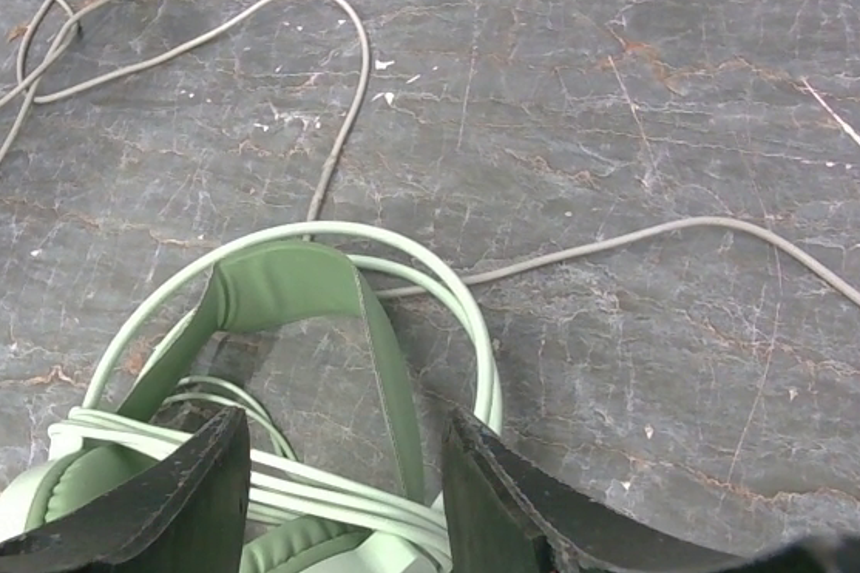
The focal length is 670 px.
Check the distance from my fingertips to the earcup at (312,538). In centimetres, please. 7.3 cm.
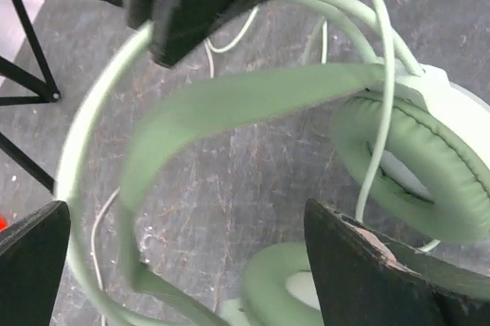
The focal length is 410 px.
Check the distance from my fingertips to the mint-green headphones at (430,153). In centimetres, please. 11.1 cm.
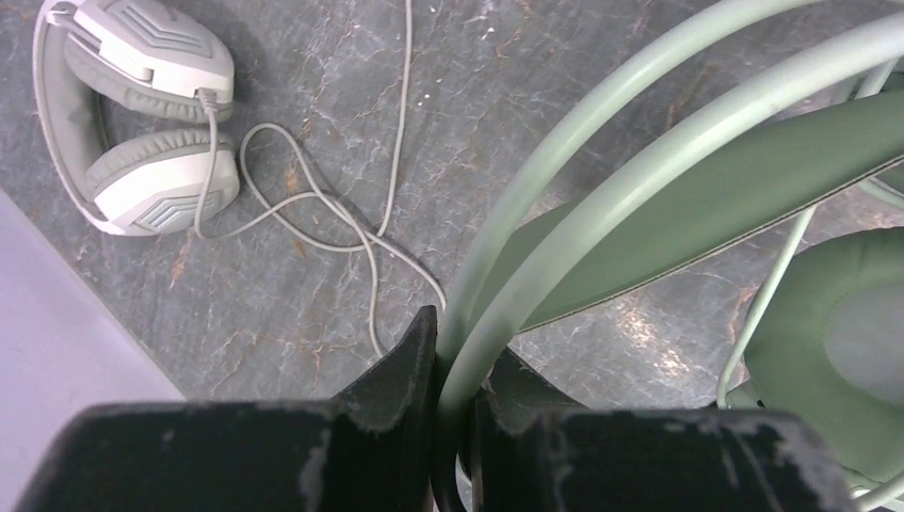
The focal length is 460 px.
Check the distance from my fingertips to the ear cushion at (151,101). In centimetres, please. 26.7 cm.
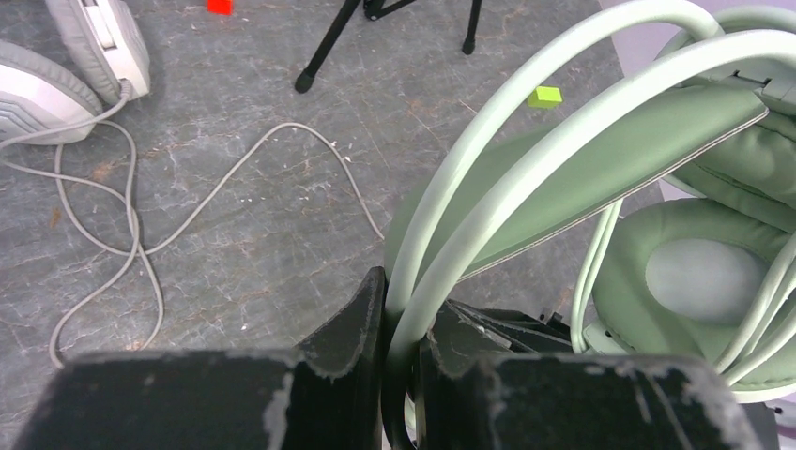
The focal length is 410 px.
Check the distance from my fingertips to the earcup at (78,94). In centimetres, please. 33.6 cm.
